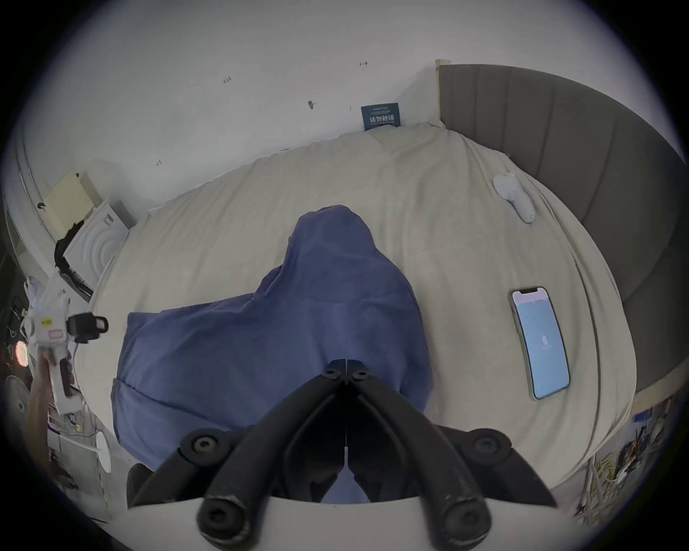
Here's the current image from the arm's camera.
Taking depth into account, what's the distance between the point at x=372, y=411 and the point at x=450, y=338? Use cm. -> 17.4 cm.
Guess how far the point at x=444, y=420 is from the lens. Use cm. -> 15.3 cm.
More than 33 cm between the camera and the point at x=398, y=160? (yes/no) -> Yes.
